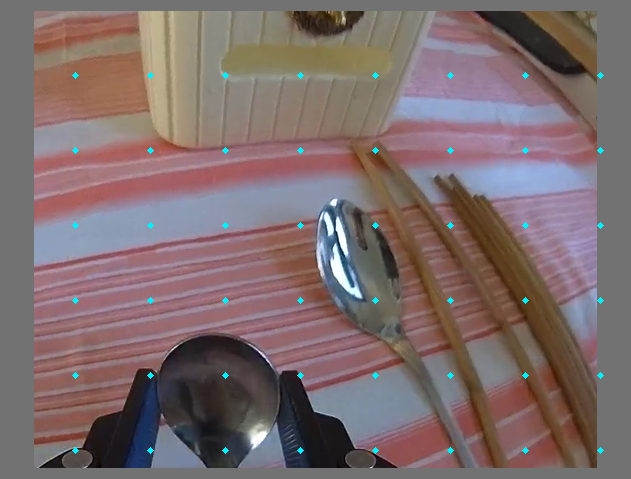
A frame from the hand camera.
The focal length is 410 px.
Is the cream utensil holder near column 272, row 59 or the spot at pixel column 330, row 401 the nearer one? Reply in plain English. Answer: The nearer one is the spot at pixel column 330, row 401.
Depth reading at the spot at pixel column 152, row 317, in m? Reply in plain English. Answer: It's 0.158 metres away.
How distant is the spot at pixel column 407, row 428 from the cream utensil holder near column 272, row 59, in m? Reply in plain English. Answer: roughly 0.180 metres
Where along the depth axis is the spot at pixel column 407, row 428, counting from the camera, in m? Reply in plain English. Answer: Somewhere near 0.158 metres.
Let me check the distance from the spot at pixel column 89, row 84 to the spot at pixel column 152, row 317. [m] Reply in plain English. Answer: Roughly 0.183 metres.
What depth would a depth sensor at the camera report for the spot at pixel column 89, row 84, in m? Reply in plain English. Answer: It's roughly 0.236 metres from the lens.
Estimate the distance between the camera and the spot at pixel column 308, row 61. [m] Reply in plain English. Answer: Looks like 0.197 metres.
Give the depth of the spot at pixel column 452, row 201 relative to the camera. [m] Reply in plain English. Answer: Roughly 0.247 metres from the viewpoint.
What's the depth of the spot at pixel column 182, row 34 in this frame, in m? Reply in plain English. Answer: Roughly 0.162 metres.
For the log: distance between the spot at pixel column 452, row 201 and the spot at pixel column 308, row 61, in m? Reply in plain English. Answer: ~0.120 metres
